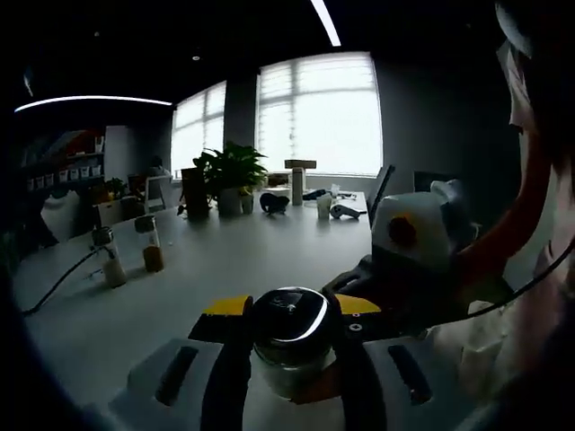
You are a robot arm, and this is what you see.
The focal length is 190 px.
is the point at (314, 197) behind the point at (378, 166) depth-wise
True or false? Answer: False
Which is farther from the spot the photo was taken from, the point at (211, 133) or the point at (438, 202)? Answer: The point at (211, 133).
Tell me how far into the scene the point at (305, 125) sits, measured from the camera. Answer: Approximately 2.27 m.
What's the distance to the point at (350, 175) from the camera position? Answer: The camera is 2.15 m from the point at (350, 175).
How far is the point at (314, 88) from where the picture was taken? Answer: Depth: 2.10 m.
